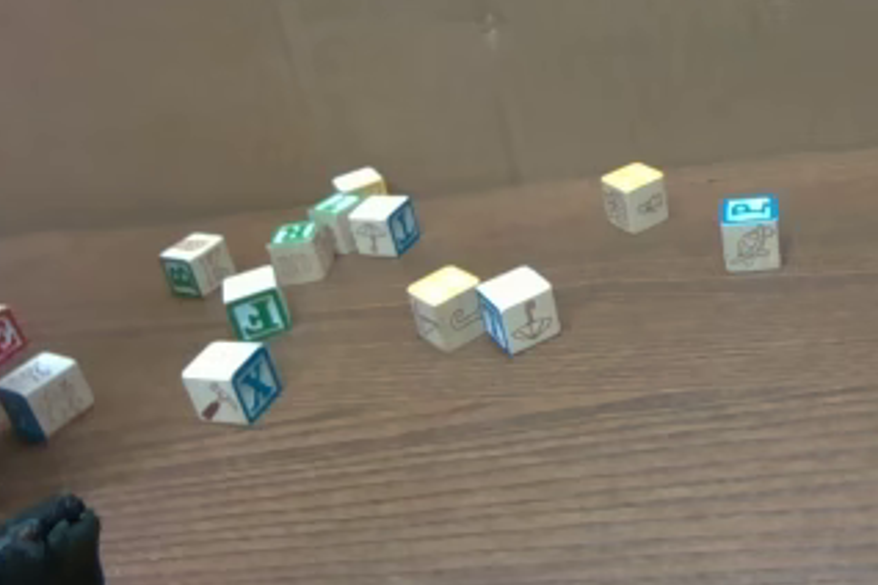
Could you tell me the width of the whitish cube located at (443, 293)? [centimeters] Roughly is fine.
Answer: 4 centimetres
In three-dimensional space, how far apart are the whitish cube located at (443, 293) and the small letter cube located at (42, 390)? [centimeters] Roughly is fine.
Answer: 21 centimetres
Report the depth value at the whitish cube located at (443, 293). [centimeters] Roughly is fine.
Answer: 47 centimetres
